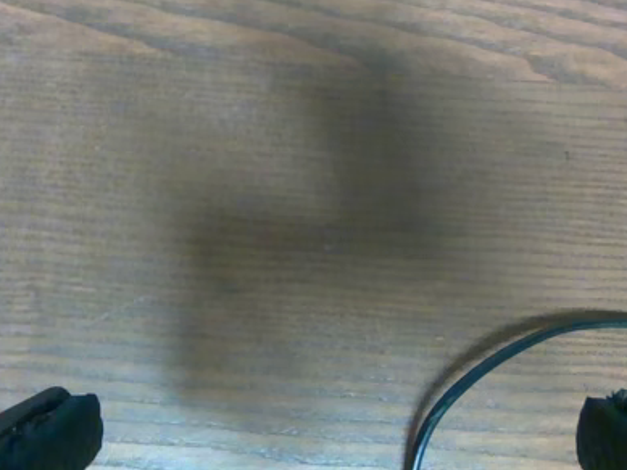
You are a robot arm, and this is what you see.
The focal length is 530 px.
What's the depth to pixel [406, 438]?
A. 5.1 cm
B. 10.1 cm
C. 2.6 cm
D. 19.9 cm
D.
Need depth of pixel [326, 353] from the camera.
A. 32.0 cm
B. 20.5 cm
B.
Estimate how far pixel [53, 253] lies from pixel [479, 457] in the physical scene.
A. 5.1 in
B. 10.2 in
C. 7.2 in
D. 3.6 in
C.
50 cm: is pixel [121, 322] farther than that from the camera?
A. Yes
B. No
B.
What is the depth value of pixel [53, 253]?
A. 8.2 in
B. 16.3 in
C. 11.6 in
A.
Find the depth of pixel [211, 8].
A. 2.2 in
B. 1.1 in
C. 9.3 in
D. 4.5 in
C.
